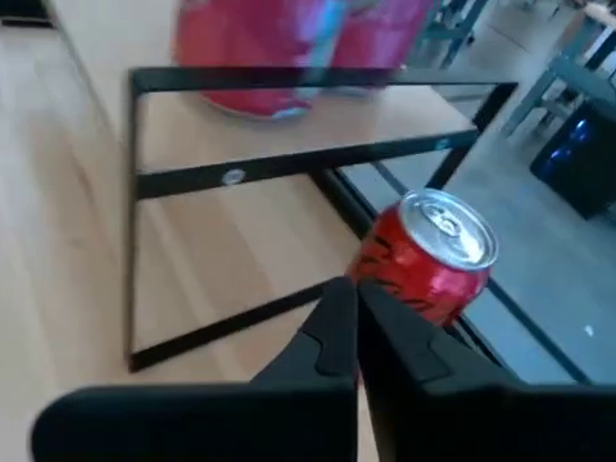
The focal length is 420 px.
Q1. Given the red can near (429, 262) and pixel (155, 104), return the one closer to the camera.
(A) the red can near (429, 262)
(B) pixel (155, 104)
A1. B

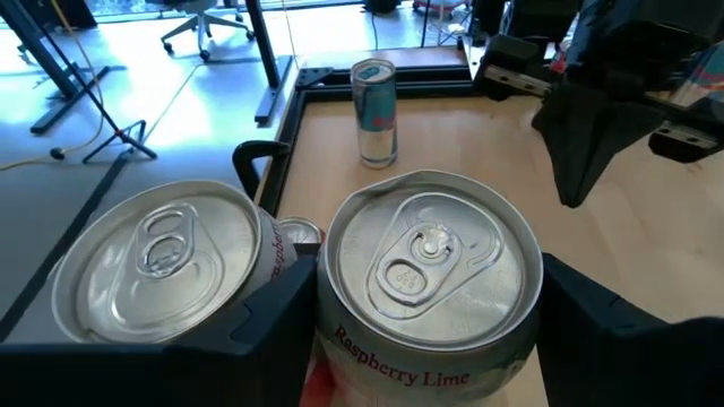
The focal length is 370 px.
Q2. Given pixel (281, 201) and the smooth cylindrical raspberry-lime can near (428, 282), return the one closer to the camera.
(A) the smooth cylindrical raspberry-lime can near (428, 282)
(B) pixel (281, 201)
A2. A

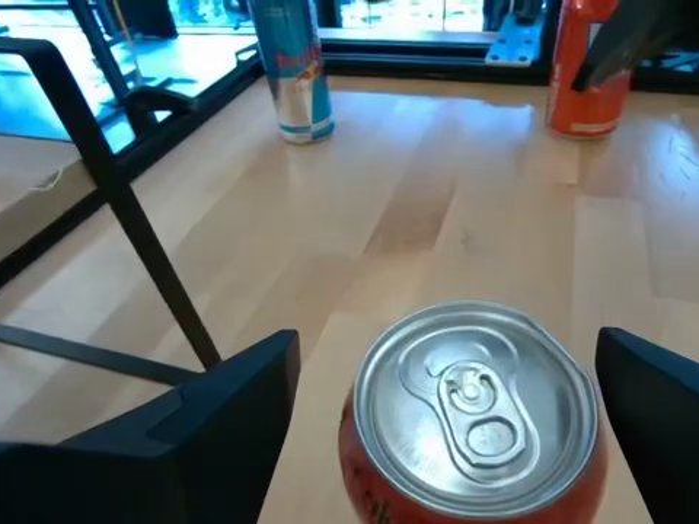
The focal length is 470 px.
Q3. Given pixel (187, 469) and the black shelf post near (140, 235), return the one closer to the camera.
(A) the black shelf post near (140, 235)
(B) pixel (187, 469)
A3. B

